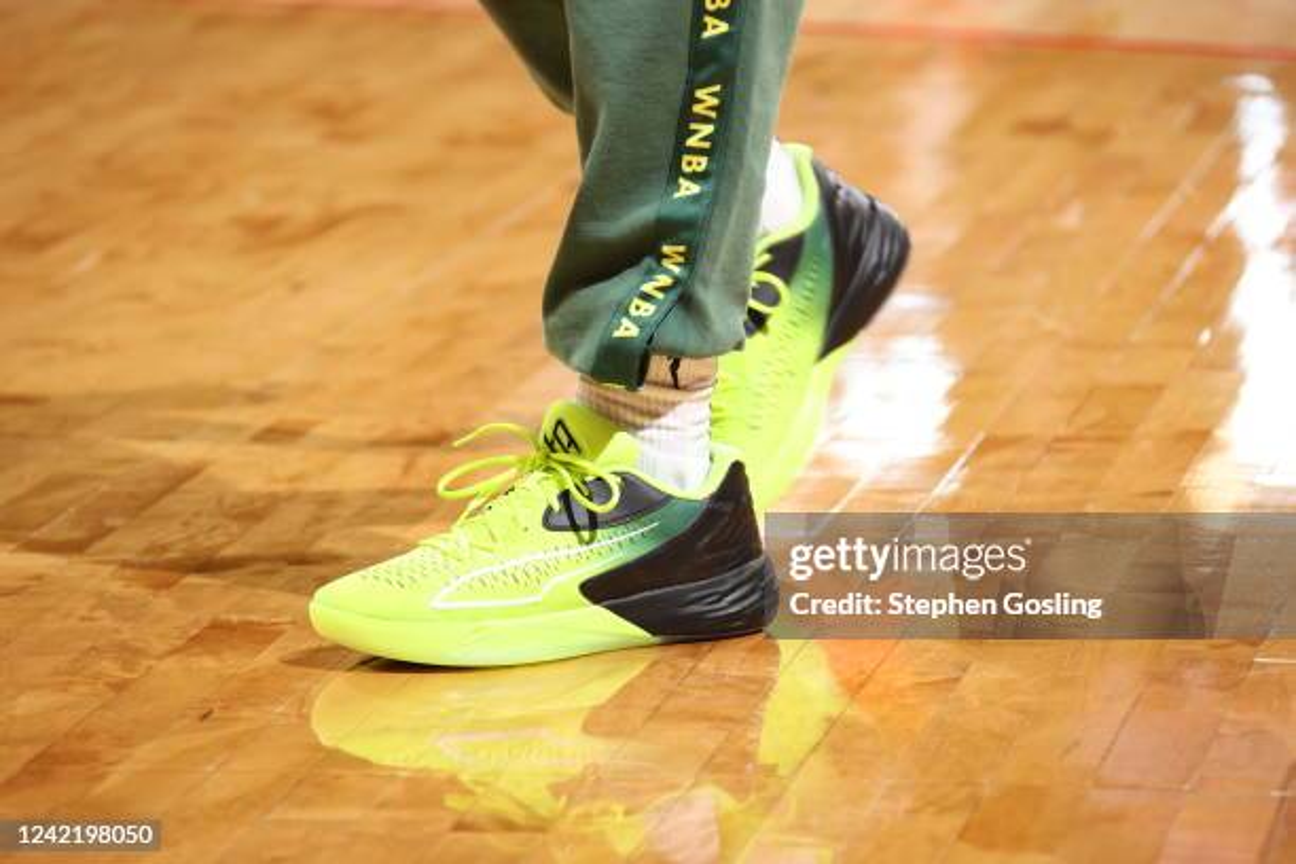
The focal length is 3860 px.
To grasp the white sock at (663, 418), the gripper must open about 9 centimeters.
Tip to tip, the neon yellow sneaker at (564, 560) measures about 27 centimeters.
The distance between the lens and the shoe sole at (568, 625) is 236 centimeters.
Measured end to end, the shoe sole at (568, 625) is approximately 28 centimeters.
